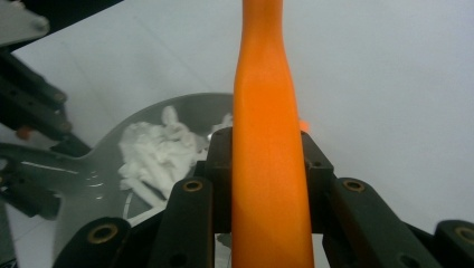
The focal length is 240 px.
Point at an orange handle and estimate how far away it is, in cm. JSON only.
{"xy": [272, 245], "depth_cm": 6.7}
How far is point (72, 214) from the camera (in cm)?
16.2
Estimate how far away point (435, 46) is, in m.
0.237
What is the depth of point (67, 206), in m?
0.163
